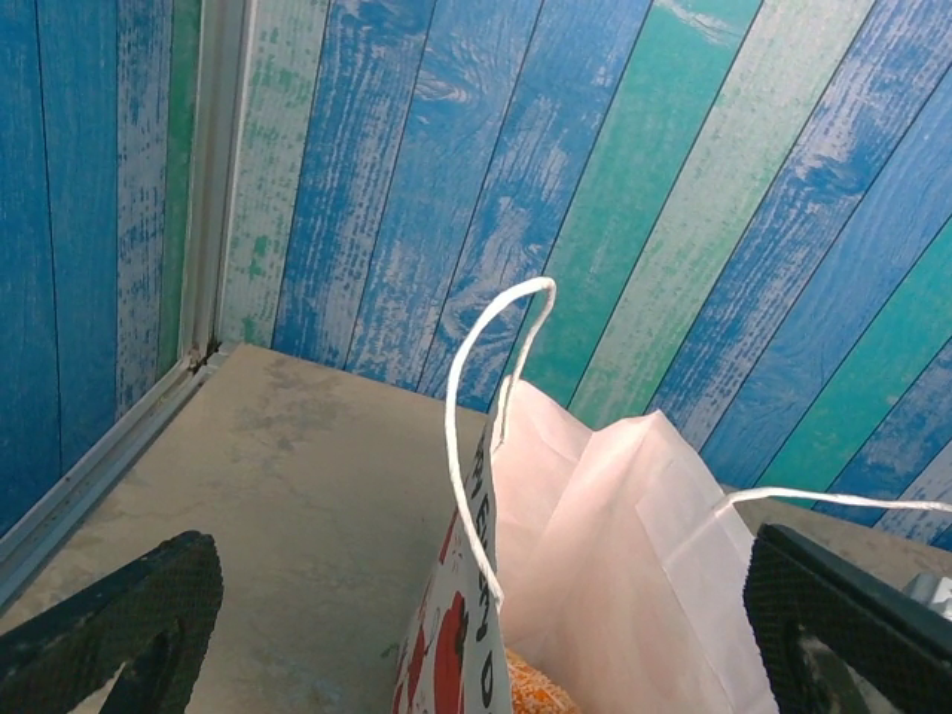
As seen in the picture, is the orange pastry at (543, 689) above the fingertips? Nope.
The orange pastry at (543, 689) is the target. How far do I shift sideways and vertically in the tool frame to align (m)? Shift 0.035 m to the right and 0.242 m down.
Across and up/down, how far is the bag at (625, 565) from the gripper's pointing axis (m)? To center the bag at (625, 565) on the tool axis, the gripper moves 0.082 m to the right and 0.181 m down.
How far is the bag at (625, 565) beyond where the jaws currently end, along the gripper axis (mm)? 169 mm more.
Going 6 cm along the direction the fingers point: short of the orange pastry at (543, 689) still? yep
